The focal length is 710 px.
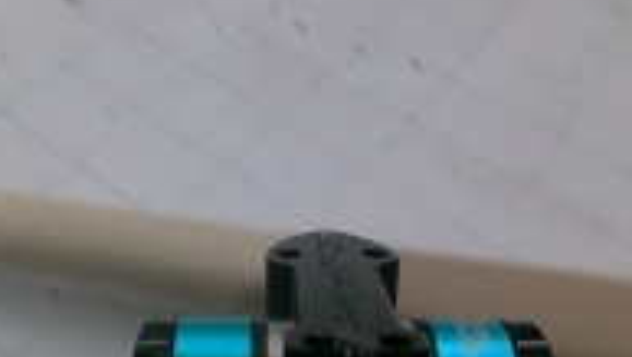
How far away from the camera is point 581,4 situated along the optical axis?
0.211 meters

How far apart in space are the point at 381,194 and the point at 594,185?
0.163 feet

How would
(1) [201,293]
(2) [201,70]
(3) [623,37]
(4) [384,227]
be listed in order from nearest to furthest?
(1) [201,293] → (4) [384,227] → (2) [201,70] → (3) [623,37]

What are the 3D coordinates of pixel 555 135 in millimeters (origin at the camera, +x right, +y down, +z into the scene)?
(56, -10, 174)

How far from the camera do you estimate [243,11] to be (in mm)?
188

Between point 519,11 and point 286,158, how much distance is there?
8.7cm

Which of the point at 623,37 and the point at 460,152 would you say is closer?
the point at 460,152

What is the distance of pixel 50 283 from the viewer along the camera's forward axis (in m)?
0.128

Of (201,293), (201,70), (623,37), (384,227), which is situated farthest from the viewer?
(623,37)

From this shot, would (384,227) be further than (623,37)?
No

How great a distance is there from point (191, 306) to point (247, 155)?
0.160 ft

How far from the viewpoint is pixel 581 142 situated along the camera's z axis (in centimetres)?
17.5

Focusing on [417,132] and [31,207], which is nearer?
[31,207]

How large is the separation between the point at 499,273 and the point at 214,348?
0.181 feet

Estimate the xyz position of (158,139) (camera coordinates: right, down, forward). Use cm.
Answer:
(-3.5, -0.8, 15.5)

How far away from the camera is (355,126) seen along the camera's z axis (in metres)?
0.167

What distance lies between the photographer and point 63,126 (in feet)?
0.504

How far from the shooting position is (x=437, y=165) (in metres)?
0.162

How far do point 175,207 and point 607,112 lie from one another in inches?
4.28

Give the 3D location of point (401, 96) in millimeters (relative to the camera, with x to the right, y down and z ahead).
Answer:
(20, -19, 176)

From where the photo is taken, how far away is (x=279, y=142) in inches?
6.29

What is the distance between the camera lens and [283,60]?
0.583 feet

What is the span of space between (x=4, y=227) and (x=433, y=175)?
0.090 meters
